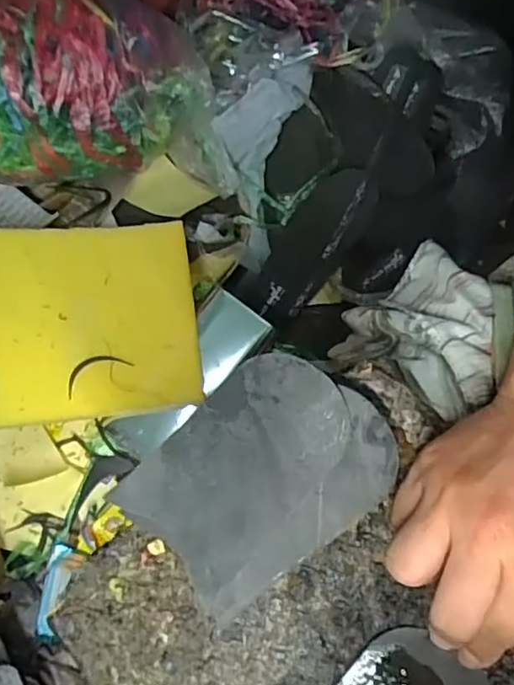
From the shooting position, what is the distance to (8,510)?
2.574ft

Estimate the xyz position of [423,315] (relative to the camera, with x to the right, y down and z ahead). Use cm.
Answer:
(10.5, -1.7, 37.5)

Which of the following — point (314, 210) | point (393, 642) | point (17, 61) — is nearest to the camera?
point (393, 642)

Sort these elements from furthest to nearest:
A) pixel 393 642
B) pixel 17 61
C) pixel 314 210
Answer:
pixel 314 210
pixel 17 61
pixel 393 642

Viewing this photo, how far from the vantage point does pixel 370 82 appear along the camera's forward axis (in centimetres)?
80.4

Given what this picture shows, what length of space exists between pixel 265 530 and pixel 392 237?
0.65 metres

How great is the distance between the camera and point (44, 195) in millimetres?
819

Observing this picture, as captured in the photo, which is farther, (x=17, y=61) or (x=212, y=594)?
(x=17, y=61)

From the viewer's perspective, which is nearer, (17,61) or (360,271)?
(17,61)

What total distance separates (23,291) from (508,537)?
0.60 meters

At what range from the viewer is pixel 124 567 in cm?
33.0

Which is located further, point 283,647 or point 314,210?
point 314,210

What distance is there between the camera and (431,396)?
34.5 cm

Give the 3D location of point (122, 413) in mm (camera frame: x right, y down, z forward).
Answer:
(-155, 82, 678)

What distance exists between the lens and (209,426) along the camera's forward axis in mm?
318

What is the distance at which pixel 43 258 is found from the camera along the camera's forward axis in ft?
2.31

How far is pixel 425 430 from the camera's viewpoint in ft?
1.08

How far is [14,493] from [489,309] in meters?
0.67

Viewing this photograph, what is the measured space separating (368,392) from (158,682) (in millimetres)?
200

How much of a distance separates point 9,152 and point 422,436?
560 millimetres

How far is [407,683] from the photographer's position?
0.30 meters

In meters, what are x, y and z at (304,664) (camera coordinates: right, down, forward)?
(0.026, 0.174, 0.313)

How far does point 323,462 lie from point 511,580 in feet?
0.34
